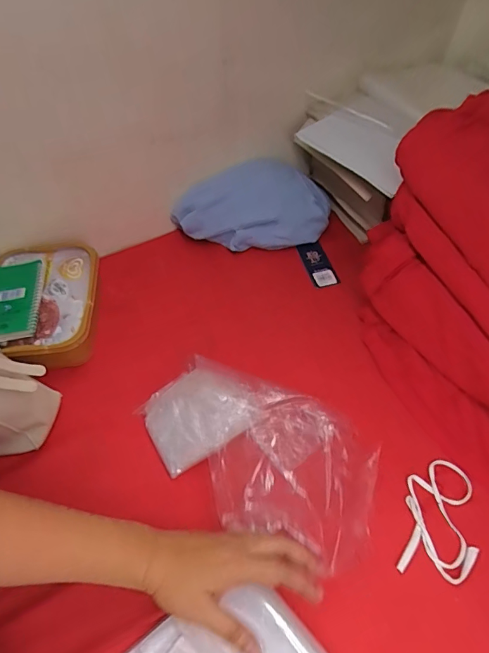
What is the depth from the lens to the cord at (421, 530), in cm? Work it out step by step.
Edge pixels: (456, 465), (443, 578)
True size parallel to the image plane ≈ 13.8 cm
Apparent size = sqrt((456 - 443)^2 + (578 - 465)^2) = 114 px
Focal length ≈ 420 px
Distance from the camera = focal length * true size / apparent size = 420 * 13.8 / 114 = 50.8 cm
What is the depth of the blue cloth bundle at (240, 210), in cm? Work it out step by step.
Edge pixels: (171, 215), (330, 203)
True size parallel to the image plane ≈ 30.0 cm
Apparent size = sqrt((330 - 171)^2 + (215 - 203)^2) = 159 px
Distance from the camera = focal length * true size / apparent size = 420 * 30.0 / 159 = 79.2 cm
